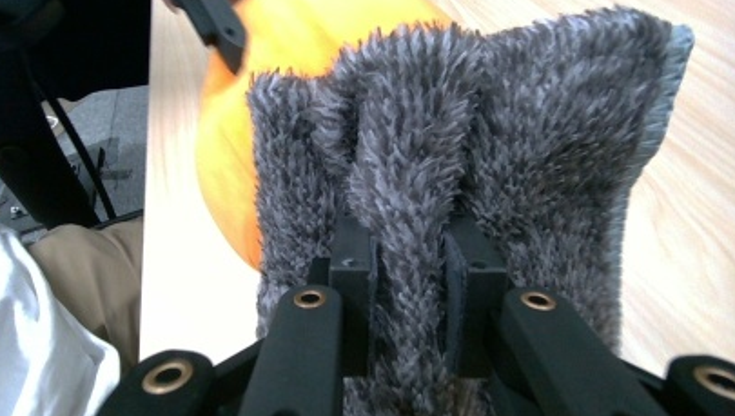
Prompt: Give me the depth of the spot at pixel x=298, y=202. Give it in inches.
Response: About 4 in.

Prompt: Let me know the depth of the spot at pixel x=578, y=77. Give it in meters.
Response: About 0.08 m.

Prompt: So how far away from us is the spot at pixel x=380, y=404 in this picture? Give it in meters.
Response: About 0.09 m.

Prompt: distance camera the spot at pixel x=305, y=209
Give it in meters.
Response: About 0.09 m.

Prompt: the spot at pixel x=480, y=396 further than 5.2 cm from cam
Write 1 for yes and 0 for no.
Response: 1

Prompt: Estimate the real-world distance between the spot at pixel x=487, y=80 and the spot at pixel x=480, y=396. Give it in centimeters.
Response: About 7 cm.

